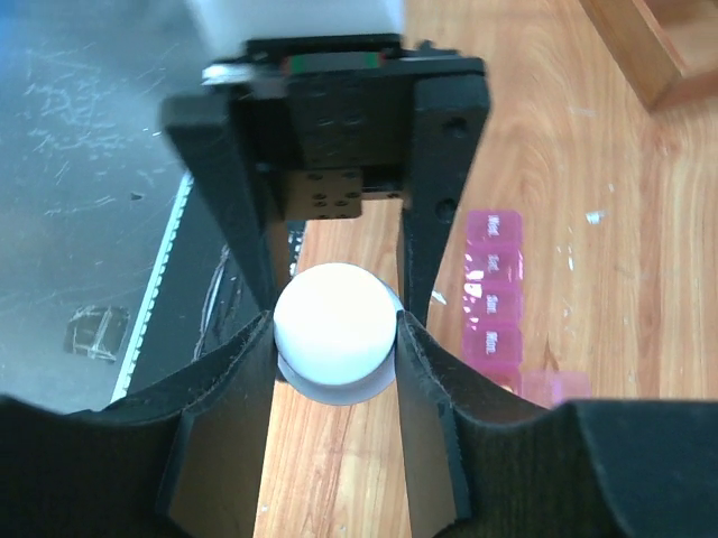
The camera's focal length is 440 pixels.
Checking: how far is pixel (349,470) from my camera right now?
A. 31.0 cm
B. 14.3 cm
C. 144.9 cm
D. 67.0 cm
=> A
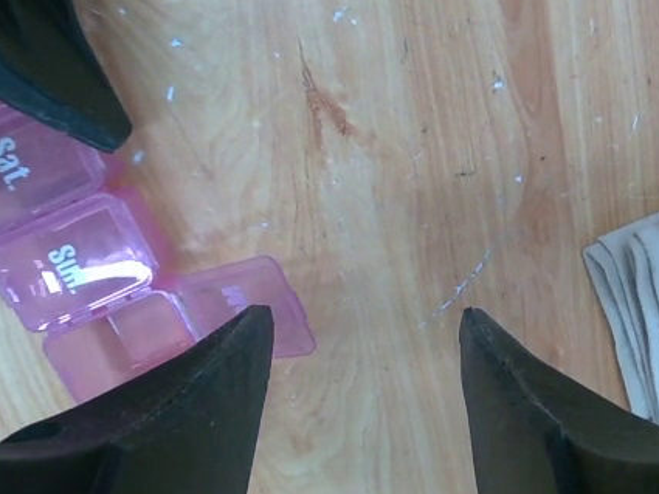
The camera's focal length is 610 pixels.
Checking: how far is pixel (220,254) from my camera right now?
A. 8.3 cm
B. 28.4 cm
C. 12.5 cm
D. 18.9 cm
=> D
